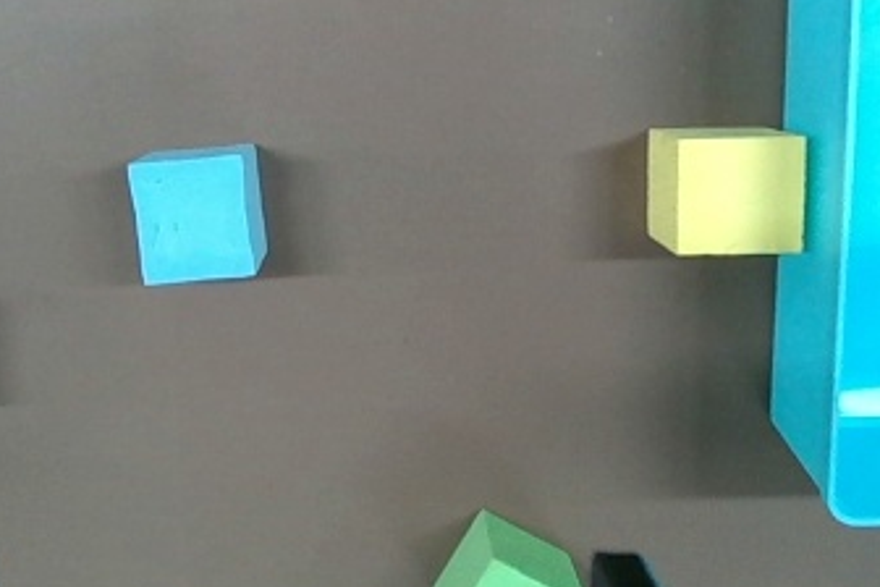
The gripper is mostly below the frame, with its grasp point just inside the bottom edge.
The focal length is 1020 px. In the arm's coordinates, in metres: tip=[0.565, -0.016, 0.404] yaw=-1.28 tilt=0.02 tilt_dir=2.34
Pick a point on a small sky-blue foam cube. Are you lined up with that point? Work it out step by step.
Small sky-blue foam cube: at (200, 229)
Going straight down, the gripper lands at: (357, 220)
Error right in the image ≈ -0.078 m
Error up in the image ≈ 0.004 m
Image right, in the arm's axes = (cos(yaw), sin(yaw)) = (cos(-1.28), sin(-1.28)) = (0.287, -0.958)
Image up, in the arm's axes = (-sin(yaw), cos(yaw)) = (0.958, 0.287)
Move = error right × image right + error up × image up = -0.078 × (0.287, -0.958) + 0.004 × (0.958, 0.287) = (-0.019, 0.076) m
Target = tip + move = (0.565, -0.016) + (-0.019, 0.076) = (0.546, 0.060) m
Length of the move = √((-0.019)² + 0.076²) = 0.078 m
Lined up (within 0.02 m)? 0.078 ≥ 0.02, so no
